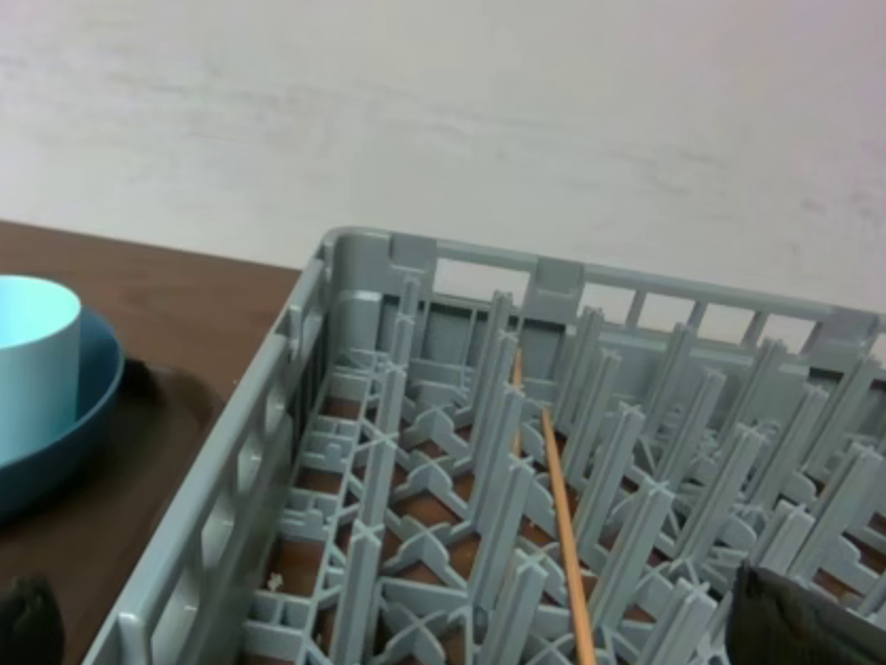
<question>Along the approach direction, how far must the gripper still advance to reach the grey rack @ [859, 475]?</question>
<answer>19.4 centimeters</answer>
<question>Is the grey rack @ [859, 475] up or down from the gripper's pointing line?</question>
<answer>Down</answer>
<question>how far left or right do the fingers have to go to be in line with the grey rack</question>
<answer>Right: 21.8 centimeters</answer>
